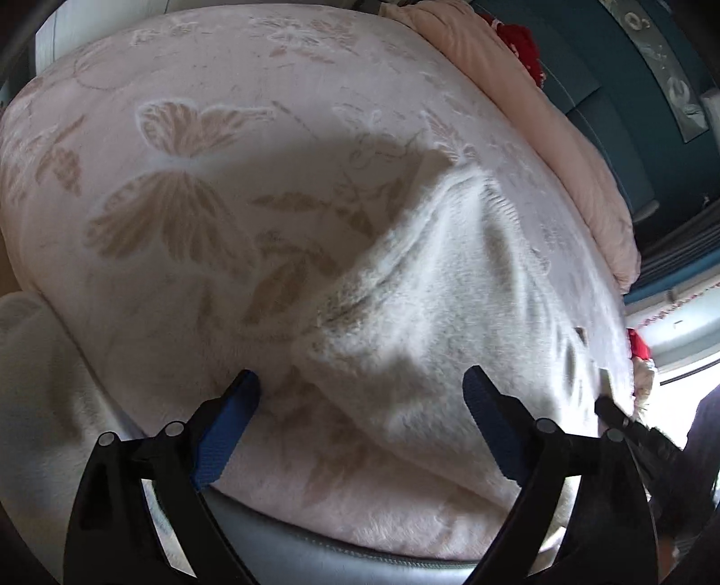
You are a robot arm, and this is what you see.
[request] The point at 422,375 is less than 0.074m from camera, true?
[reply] No.
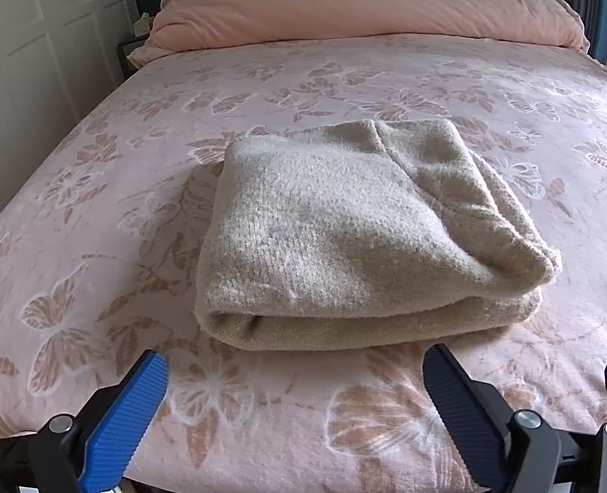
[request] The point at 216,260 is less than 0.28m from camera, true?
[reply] Yes.
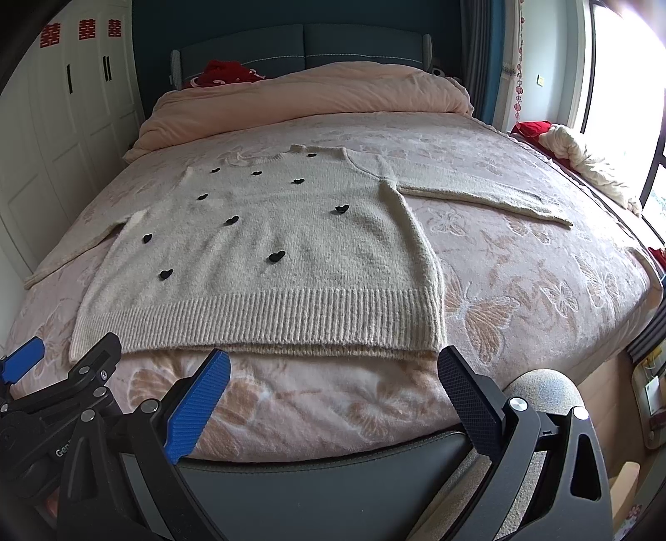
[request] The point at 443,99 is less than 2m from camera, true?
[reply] Yes.
